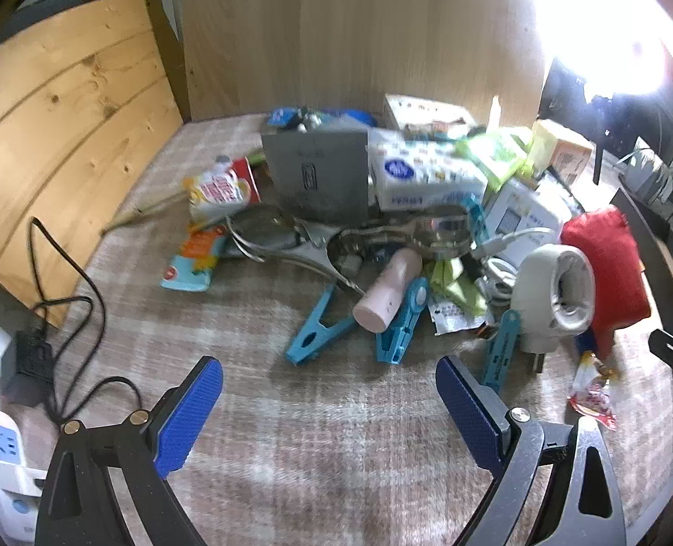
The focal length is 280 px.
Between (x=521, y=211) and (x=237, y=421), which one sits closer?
(x=237, y=421)

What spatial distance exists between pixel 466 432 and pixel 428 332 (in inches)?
3.70

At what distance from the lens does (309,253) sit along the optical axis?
18.0 centimetres

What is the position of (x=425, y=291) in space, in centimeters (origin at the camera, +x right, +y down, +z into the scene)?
(5.2, 1.1, 15.7)

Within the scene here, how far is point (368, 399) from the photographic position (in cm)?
14.1

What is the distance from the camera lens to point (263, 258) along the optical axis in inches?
7.54

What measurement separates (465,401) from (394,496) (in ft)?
0.269

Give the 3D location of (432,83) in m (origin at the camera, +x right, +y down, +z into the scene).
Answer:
(0.138, -0.271, 0.308)

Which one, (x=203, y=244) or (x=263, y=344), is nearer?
(x=263, y=344)

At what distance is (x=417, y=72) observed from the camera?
11.82 inches

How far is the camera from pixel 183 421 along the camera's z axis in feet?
0.223

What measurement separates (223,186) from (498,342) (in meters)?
0.224

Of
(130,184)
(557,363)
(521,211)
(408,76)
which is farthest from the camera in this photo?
(408,76)

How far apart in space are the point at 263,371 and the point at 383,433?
0.077 meters

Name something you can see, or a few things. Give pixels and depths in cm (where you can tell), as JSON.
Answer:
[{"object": "bench", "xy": [316, 459], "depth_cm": 12.1}, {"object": "pink bottle", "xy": [387, 289], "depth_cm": 14.7}, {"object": "grey box", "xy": [318, 172]}, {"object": "white charger", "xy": [553, 289], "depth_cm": 11.9}]

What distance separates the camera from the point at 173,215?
21.8 centimetres

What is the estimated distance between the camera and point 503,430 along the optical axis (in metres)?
0.058

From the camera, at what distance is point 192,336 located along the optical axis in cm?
15.6
